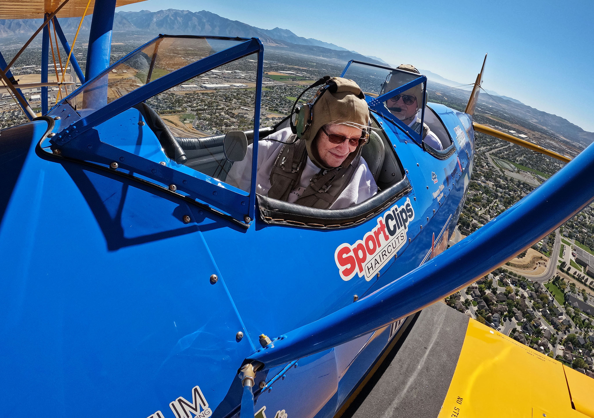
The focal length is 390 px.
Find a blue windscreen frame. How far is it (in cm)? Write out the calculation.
Pixel: (157, 171)
Edge pixels: (61, 129), (259, 138)
Size in the image = √((259 − 61)² + (138 − 129)²) = 198 px
Actual size ≈ 40.3 cm
Depth = focal length × actual size / size in the image = 390 × 40.3 / 198 = 79.4 cm
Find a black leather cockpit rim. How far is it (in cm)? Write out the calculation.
Pixel: (329, 215)
Edge pixels: (262, 218), (411, 189)
Size in the image = √((411 − 262)² + (218 − 189)²) = 152 px
Actual size ≈ 38.7 cm
Depth = focal length × actual size / size in the image = 390 × 38.7 / 152 = 99.3 cm
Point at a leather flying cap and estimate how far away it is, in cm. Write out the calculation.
Pixel: (337, 113)
Edge pixels: (313, 163), (353, 80)
Size in the image = √((353 − 313)² + (163 − 80)²) = 92 px
Actual size ≈ 28.8 cm
Depth = focal length × actual size / size in the image = 390 × 28.8 / 92 = 122.1 cm
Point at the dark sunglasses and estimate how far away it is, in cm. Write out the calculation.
Pixel: (343, 138)
Edge pixels: (322, 131), (360, 142)
Size in the image = √((360 − 322)² + (142 − 131)²) = 40 px
Actual size ≈ 12.3 cm
Depth = focal length × actual size / size in the image = 390 × 12.3 / 40 = 119.9 cm
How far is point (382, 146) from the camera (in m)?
1.469
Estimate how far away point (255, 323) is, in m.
0.767
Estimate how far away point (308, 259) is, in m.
0.904
